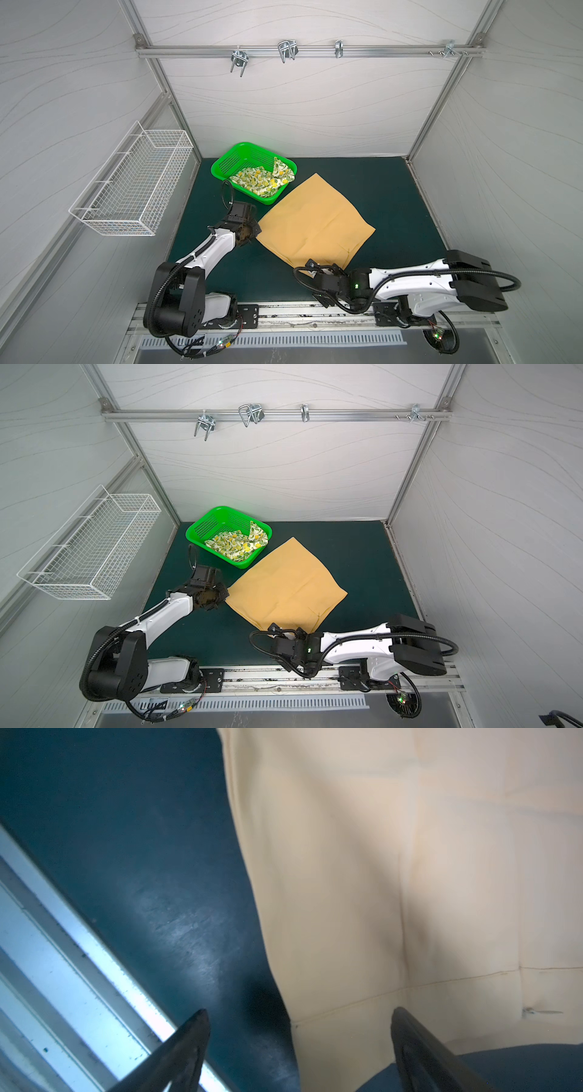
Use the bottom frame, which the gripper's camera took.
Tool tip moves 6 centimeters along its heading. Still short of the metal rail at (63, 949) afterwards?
no

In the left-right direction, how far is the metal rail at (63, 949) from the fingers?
left by 5.4 inches

